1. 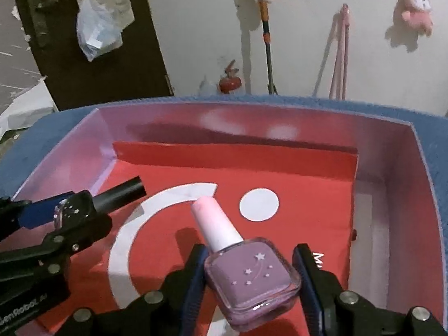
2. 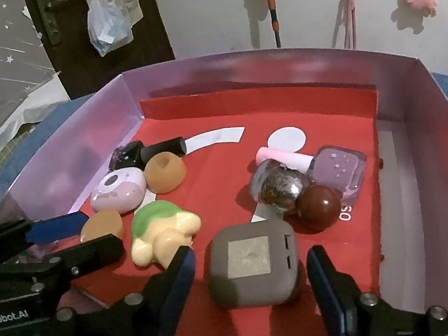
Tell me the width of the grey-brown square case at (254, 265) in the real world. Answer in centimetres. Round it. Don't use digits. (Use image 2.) Five centimetres.
